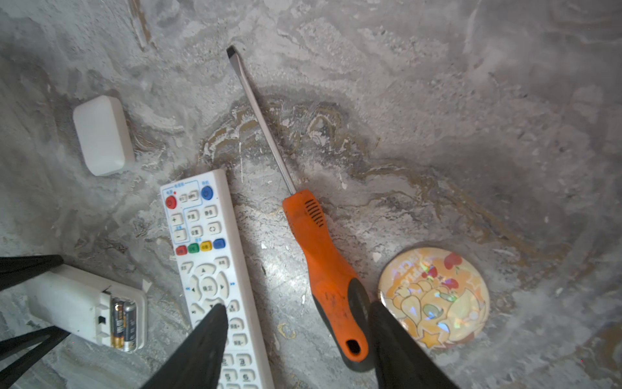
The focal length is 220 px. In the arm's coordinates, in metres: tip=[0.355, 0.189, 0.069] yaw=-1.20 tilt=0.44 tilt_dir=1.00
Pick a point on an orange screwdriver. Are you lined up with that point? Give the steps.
Orange screwdriver: at (338, 290)
Spot straight below the gripper: (309, 277)
Offset right in the picture ≈ 0.017 m
Offset up in the picture ≈ -0.003 m
Picture right, in the arm's axes = (cos(yaw), sin(yaw)) = (cos(-1.20), sin(-1.20)) = (0.362, -0.932)
Picture up, in the arm's axes = (-sin(yaw), cos(yaw)) = (0.932, 0.362)
Move = offset right × picture right + offset up × picture up = 0.017 × (0.362, -0.932) + (-0.003) × (0.932, 0.362) = (0.003, -0.017) m
Target = tip + move = (0.355, 0.189) + (0.003, -0.017) = (0.358, 0.172) m
Length of the move = √(0.003² + (-0.017)²) = 0.017 m
Lined up (within 0.02 m)? 0.017 < 0.02, so yes
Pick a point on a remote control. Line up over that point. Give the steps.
Remote control: at (195, 197)
Spot straight below the gripper: (309, 277)
Offset right in the picture ≈ -0.077 m
Offset up in the picture ≈ 0.041 m
Picture right, in the arm's axes = (cos(yaw), sin(yaw)) = (cos(-1.20), sin(-1.20)) = (0.362, -0.932)
Picture up, in the arm's axes = (-sin(yaw), cos(yaw)) = (0.932, 0.362)
Move = offset right × picture right + offset up × picture up = -0.077 × (0.362, -0.932) + 0.041 × (0.932, 0.362) = (0.010, 0.087) m
Target = tip + move = (0.355, 0.189) + (0.010, 0.087) = (0.365, 0.276) m
Length of the move = √(0.010² + 0.087²) = 0.088 m
Lined up before moving (within 0.02 m)? 0.088 ≥ 0.02, so no
